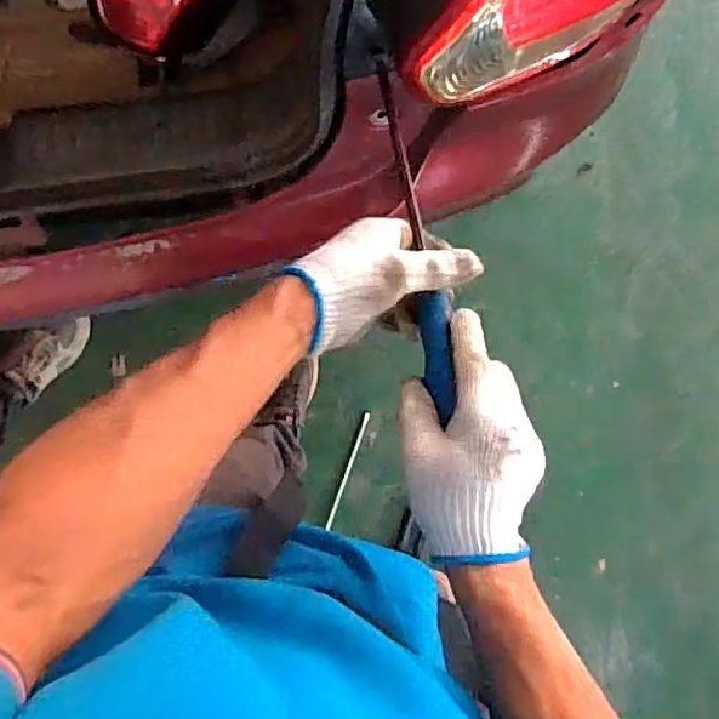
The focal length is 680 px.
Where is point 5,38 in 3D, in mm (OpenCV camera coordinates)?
(-444, -409, 846)

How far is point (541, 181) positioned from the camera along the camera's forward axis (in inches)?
56.55

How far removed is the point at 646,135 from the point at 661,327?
428mm

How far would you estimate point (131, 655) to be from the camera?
1.134 ft

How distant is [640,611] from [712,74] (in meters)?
1.164

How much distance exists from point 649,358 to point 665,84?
60.5 centimetres

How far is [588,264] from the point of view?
1.409m

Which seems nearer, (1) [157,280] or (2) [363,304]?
(2) [363,304]

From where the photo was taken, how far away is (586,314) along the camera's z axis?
1405 mm

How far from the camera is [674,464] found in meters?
1.405

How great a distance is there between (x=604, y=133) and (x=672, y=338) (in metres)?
0.466

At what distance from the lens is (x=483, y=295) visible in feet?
4.627

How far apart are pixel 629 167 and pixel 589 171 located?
0.310ft

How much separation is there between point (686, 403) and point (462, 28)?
116.1 centimetres

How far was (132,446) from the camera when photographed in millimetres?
381

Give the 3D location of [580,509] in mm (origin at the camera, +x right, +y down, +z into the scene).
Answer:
(431, 280, 1354)

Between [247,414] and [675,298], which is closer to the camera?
[247,414]

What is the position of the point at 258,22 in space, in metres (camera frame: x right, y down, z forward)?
(-0.128, -0.430, 0.823)

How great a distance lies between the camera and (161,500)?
400 millimetres

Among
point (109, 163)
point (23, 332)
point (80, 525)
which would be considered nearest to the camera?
point (80, 525)

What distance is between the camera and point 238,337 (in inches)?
16.46

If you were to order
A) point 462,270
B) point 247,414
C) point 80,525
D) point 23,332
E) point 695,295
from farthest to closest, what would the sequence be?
point 695,295 → point 23,332 → point 462,270 → point 247,414 → point 80,525

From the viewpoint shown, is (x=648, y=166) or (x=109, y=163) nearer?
(x=109, y=163)
